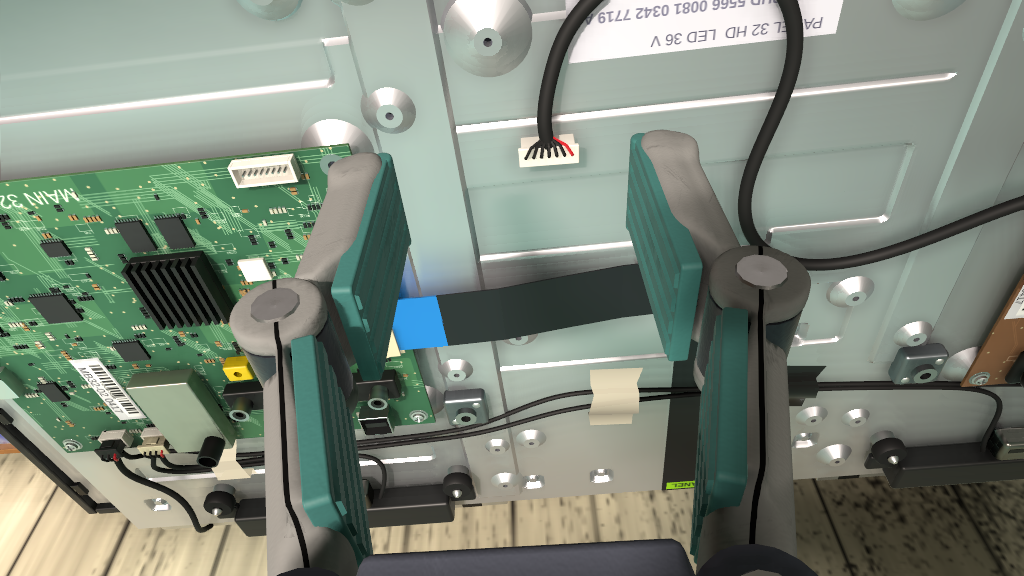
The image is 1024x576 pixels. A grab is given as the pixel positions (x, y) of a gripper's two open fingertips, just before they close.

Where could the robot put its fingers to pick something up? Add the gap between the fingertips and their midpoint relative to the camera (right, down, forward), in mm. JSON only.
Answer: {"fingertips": [[462, 374], [476, 426]], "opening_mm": 42, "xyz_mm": [-20, 55, 312]}

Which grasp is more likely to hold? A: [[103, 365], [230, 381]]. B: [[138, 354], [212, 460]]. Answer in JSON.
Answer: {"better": "B", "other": "blocked"}

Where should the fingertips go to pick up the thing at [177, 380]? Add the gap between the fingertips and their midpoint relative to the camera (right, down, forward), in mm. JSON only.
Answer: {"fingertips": [[105, 394], [260, 440]], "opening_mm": 69, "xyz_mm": [-151, 60, 298]}

